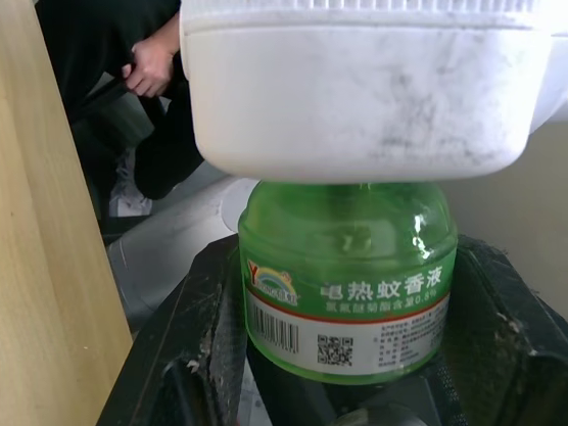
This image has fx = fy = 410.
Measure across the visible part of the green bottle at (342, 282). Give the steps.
Actual span: about 3.7 cm
Edges: (243, 282), (449, 283)
Span in the image = sqrt((449 - 243)^2 + (283 - 282)^2) = 206 px
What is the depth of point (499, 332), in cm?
6.2
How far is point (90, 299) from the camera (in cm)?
22.6
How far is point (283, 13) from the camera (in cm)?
5.0
